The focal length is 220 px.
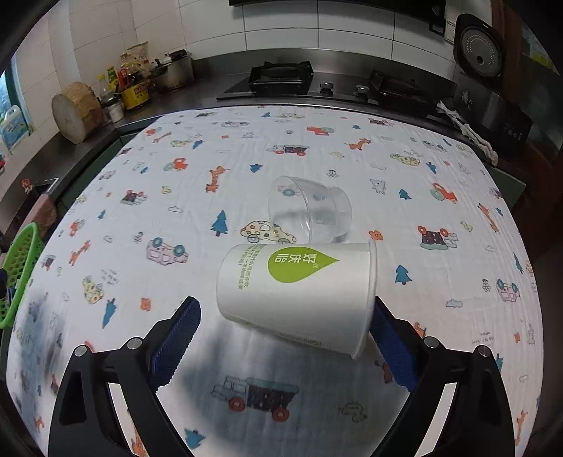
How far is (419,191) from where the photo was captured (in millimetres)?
225

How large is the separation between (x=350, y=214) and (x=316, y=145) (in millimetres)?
141

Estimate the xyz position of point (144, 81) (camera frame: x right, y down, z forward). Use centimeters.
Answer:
(-58.6, -67.9, 60.3)

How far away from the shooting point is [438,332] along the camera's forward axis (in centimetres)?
12.9

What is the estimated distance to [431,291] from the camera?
0.495 ft

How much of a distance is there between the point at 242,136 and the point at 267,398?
1.123 ft

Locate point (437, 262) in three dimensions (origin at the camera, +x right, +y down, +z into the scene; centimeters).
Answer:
(14.9, 2.2, 16.7)

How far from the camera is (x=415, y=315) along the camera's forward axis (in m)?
0.141

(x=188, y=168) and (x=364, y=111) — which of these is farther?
(x=364, y=111)

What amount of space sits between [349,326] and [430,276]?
12.5 cm

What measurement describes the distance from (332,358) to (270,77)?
794mm

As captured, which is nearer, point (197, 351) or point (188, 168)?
point (197, 351)

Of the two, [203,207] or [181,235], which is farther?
[203,207]

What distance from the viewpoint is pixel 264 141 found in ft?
0.996

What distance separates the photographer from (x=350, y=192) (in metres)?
0.225

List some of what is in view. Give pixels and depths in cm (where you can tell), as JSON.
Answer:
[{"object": "rice cooker", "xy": [478, 56]}, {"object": "gas stove", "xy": [281, 77], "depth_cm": 59.2}, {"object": "white paper cup", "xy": [298, 295], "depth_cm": 10.1}, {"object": "patterned tablecloth", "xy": [140, 197], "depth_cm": 25.0}, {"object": "clear plastic cup", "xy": [310, 214]}]

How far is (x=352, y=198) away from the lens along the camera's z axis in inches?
8.68

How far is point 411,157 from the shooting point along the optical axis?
0.272 meters
